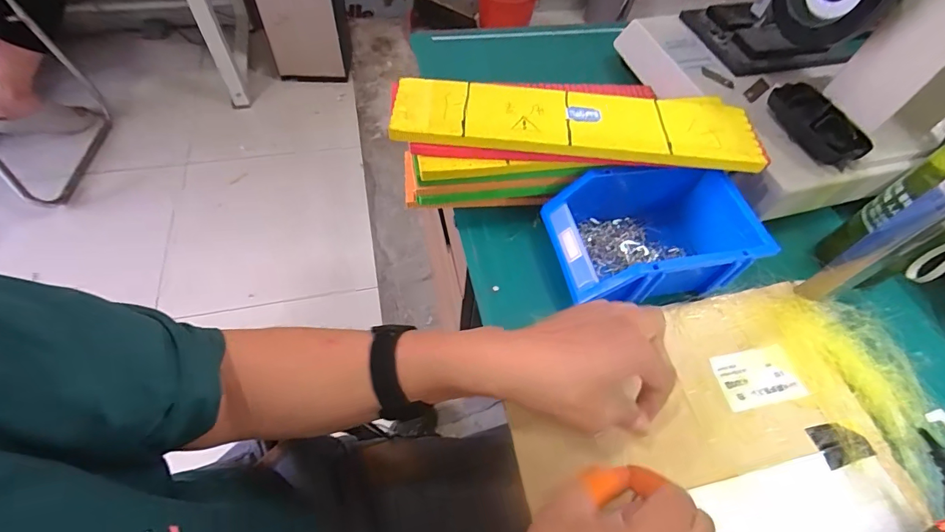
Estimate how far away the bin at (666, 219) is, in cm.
43.2
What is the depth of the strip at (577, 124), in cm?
42.2
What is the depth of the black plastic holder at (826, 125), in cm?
47.5
